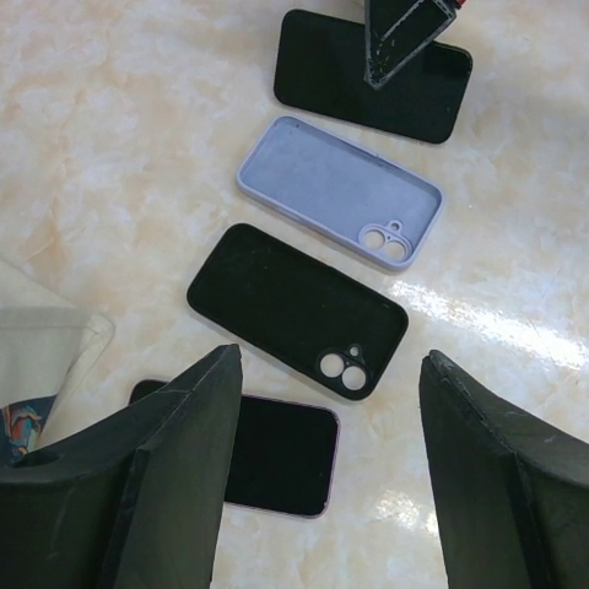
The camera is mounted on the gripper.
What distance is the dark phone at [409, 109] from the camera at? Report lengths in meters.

roughly 0.417 meters

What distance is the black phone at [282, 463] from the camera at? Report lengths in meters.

roughly 0.350 meters

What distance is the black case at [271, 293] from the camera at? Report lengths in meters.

roughly 0.387 meters

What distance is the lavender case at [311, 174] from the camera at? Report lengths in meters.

roughly 0.415 meters

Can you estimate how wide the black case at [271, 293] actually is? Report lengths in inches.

roughly 3.0 inches

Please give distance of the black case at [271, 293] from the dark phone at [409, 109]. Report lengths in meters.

roughly 0.182 meters

